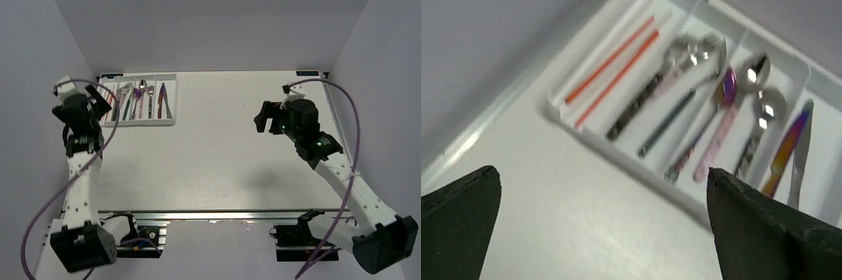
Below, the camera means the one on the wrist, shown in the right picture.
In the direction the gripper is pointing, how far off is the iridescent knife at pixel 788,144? about 22.3 centimetres
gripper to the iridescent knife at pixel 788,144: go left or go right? right
